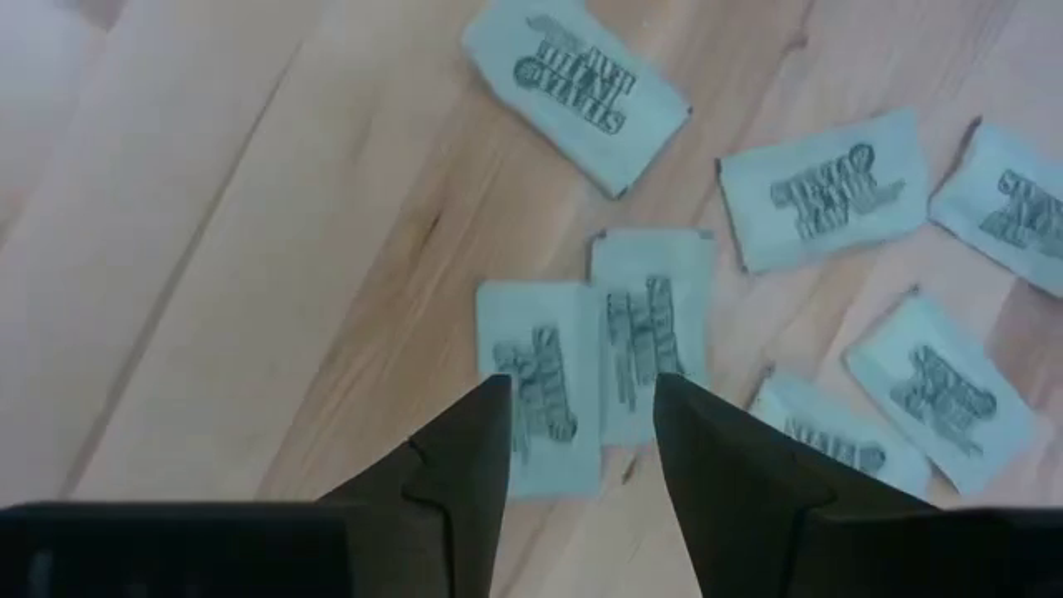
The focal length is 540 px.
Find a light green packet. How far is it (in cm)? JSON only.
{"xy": [558, 67], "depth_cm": 14.8}
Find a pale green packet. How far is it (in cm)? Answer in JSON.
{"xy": [824, 191], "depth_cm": 15.6}
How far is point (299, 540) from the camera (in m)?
0.035
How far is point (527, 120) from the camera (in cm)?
15.0
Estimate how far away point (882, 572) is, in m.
0.045
